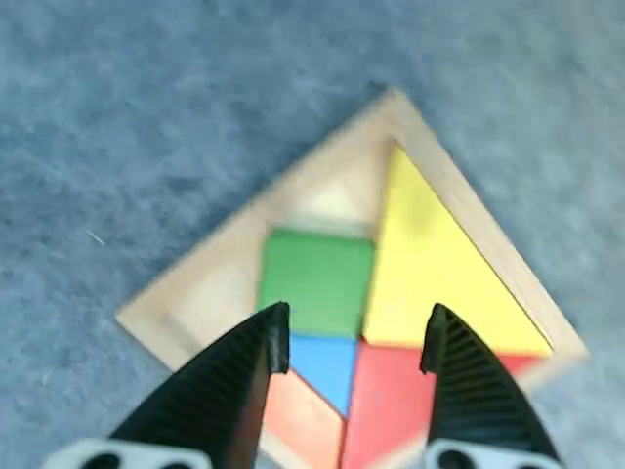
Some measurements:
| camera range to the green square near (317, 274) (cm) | 14.5 |
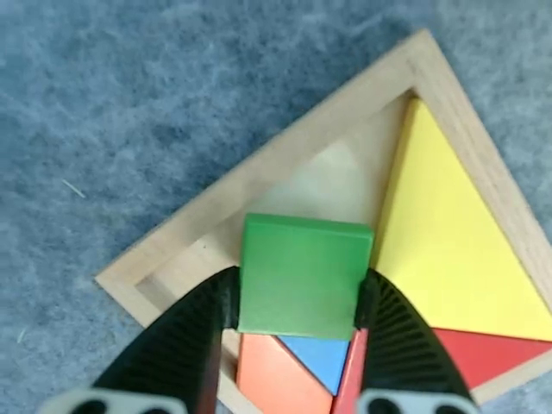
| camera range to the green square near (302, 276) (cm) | 10.9 |
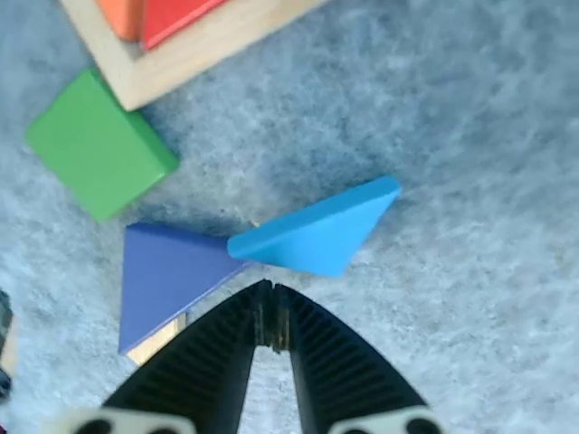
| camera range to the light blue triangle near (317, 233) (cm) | 11.0 |
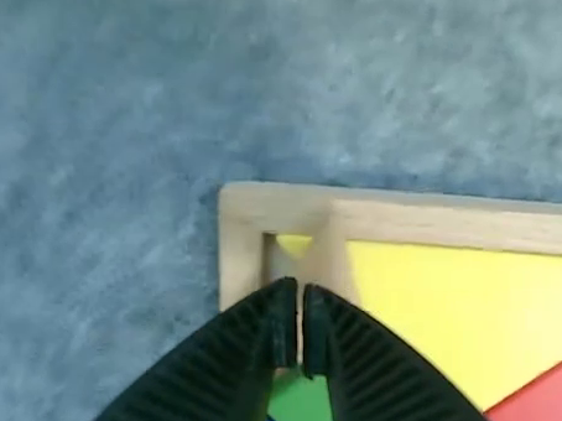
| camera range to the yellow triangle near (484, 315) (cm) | 13.0 |
